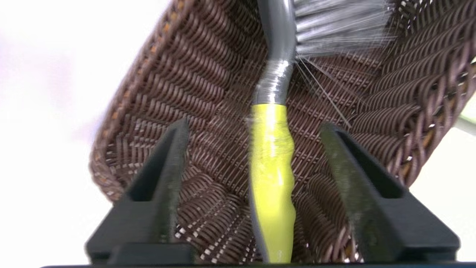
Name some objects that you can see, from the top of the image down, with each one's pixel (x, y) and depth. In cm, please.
yellow handled brush: [294, 29]; 15.1 cm
brown wicker basket: [203, 62]; 23.2 cm
light green object: [468, 114]; 20.3 cm

